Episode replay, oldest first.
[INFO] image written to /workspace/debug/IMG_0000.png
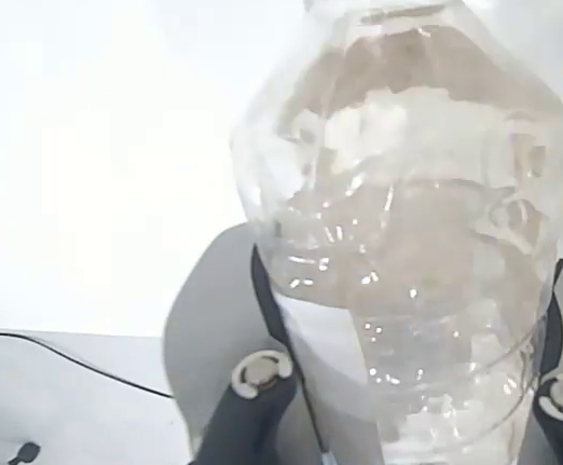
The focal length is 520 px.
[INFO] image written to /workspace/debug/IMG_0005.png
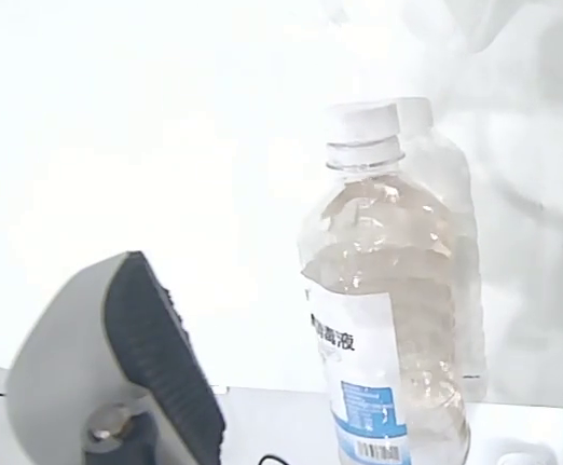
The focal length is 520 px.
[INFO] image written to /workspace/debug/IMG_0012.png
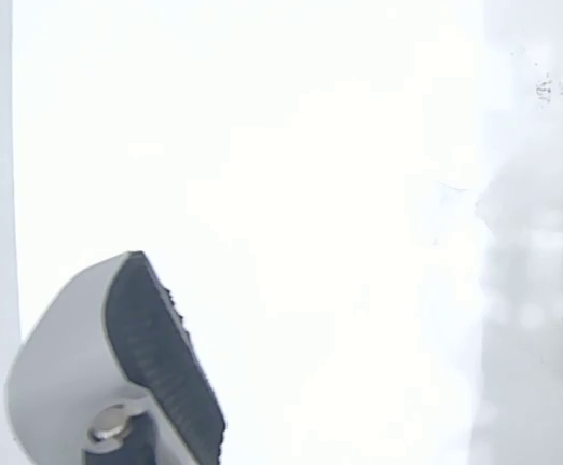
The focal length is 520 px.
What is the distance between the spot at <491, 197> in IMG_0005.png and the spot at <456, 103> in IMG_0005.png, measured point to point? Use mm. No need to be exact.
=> It's about 45 mm.
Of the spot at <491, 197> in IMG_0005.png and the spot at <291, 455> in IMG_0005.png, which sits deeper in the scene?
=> The spot at <291, 455> in IMG_0005.png, by depth.
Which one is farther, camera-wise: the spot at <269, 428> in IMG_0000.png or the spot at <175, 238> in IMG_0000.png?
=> Probably the spot at <175, 238> in IMG_0000.png.
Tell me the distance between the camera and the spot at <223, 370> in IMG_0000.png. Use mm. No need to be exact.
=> I'd estimate 96 mm.
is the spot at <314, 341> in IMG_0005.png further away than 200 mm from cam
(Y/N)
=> Y
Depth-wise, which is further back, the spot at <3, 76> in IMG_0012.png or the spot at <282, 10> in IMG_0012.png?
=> I'd go with the spot at <3, 76> in IMG_0012.png.
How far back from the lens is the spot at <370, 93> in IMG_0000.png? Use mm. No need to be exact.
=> Roughly 77 mm from the viewpoint.
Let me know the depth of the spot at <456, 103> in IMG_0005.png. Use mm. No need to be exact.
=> 218 mm or so.
